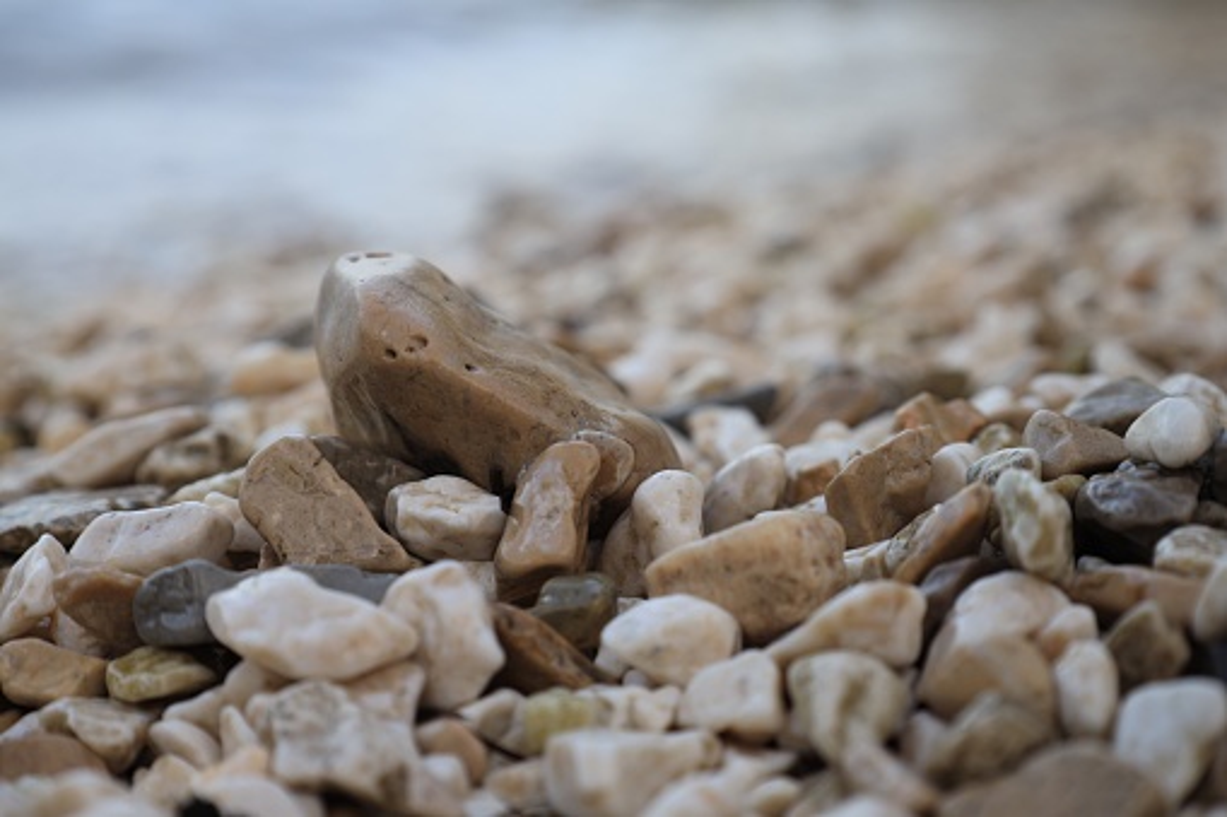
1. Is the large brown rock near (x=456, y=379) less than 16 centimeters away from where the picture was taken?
no
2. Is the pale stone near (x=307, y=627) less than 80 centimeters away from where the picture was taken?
yes
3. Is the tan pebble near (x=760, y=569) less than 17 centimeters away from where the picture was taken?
no
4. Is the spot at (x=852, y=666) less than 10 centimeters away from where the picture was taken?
no
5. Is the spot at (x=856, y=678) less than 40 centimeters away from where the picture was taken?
yes
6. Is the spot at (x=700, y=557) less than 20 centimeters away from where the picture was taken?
no
